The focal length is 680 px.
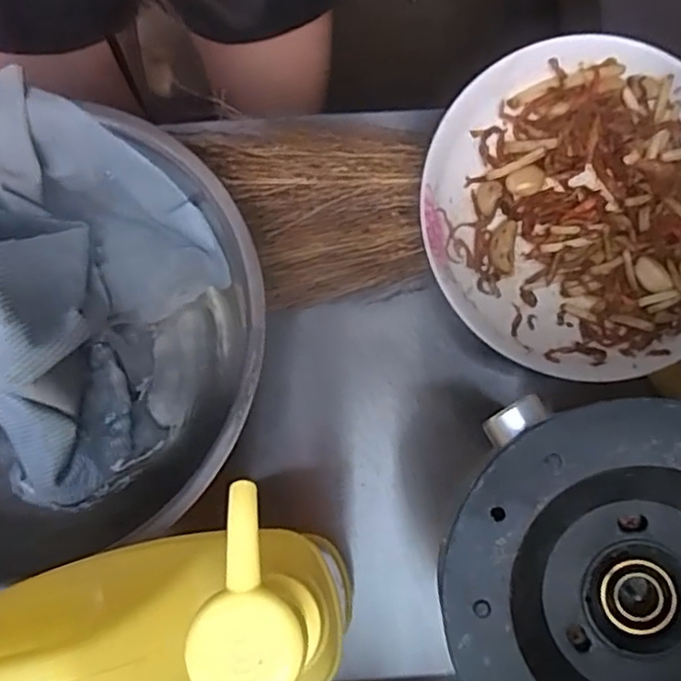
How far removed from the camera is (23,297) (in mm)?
332

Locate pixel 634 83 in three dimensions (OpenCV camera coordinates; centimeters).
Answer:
(16.8, -14.7, 39.1)

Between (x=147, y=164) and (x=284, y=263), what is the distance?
0.319ft

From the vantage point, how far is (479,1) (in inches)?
55.71

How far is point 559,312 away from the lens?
0.399m

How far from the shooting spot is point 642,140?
39.6 cm

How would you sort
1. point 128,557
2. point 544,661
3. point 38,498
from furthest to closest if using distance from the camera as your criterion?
point 38,498
point 128,557
point 544,661

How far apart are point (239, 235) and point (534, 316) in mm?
174

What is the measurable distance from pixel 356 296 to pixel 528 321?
0.116 m

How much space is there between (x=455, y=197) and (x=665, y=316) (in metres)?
0.138

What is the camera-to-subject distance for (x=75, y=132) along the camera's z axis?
399 mm

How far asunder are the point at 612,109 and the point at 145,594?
0.354m

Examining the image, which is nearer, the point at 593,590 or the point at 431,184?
the point at 593,590

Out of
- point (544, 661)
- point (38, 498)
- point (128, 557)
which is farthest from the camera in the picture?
point (38, 498)

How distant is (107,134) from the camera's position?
39.7 cm

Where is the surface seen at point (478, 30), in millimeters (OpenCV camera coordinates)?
(283, -635, 1416)

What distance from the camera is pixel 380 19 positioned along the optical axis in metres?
1.420

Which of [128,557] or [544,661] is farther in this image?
[128,557]

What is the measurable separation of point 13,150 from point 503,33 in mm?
1245

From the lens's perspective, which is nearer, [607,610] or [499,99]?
[607,610]

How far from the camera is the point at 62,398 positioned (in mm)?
355

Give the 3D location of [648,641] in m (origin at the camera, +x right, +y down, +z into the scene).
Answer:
(0.103, 0.101, 0.221)

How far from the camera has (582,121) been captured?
39.5cm
